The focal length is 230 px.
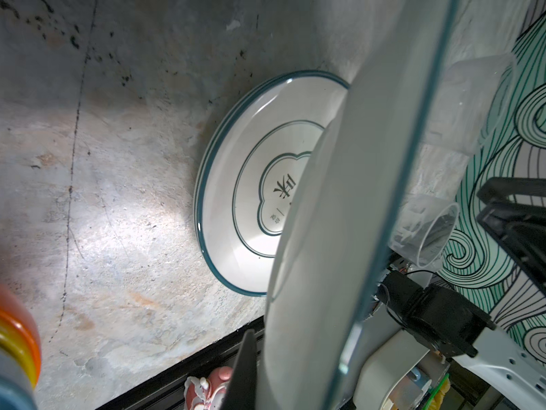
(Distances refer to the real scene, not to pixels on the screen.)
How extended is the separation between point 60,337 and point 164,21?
0.724 feet

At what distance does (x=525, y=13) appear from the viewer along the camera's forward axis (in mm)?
398

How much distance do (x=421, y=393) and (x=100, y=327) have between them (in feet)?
2.493

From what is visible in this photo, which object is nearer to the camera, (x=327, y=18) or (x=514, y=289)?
(x=327, y=18)

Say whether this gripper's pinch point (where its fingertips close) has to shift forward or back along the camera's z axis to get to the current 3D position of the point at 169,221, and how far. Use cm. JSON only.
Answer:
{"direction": "forward", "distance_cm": 8.9}

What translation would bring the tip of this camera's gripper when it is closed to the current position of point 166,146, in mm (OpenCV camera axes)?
(-71, -92, 69)

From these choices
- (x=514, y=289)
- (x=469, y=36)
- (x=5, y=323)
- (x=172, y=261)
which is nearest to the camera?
(x=5, y=323)

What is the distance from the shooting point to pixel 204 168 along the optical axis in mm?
155

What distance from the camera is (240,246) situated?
0.218 m

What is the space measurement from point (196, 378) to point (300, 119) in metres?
0.279

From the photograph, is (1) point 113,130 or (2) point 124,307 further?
(2) point 124,307

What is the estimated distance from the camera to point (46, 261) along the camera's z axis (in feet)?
0.468

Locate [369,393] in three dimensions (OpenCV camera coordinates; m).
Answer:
(0.251, 0.461, 0.604)

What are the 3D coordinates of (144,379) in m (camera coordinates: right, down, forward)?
(-0.131, 0.166, 0.223)

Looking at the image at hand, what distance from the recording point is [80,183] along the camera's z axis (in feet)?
0.457

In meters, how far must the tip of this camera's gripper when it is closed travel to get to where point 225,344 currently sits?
0.218

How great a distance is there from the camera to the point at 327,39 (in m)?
0.207

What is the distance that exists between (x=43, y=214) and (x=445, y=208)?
372 millimetres

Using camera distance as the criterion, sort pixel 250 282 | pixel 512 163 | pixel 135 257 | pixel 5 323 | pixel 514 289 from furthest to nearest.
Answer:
pixel 514 289
pixel 512 163
pixel 250 282
pixel 135 257
pixel 5 323

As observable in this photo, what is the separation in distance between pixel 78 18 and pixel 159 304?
0.643ft

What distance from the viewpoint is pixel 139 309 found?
0.635ft

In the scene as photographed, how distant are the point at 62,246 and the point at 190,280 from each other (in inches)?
3.98

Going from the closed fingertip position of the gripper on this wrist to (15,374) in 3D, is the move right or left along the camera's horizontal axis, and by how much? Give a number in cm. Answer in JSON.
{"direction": "left", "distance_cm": 9.6}

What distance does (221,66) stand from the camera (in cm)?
16.5

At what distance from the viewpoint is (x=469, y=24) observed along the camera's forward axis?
0.322 meters

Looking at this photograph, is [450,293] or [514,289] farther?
[514,289]

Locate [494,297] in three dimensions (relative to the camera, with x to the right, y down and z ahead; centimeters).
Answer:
(53.9, 21.2, 58.4)
